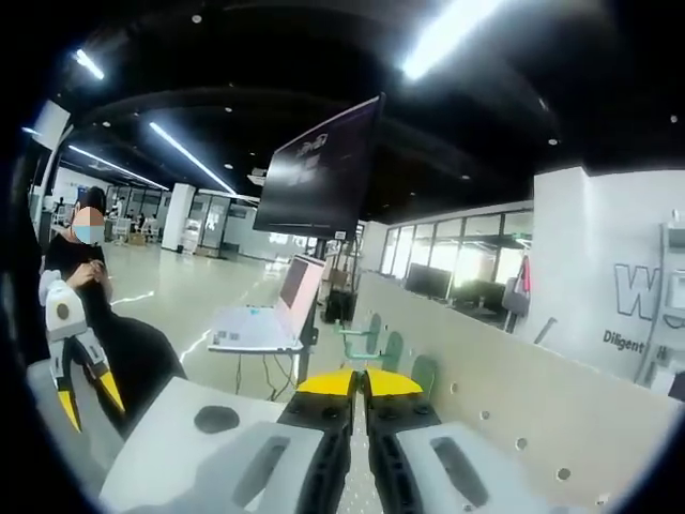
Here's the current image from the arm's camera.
closer to viewer the hook seen at [424, 374] vs point [483, 217]: the hook seen at [424, 374]
camera-to-point [409, 99] distance: 5.7ft
the hook seen at [424, 374] → point [482, 276] length: 13.7ft
estimated 3D distance, point [233, 96] to point [409, 99]: 6.4ft
point [209, 241] / point [541, 336] distance: 22.6ft
point [541, 336] z distance from camera: 5.5ft
point [237, 314] depth from viewpoint: 2.3ft
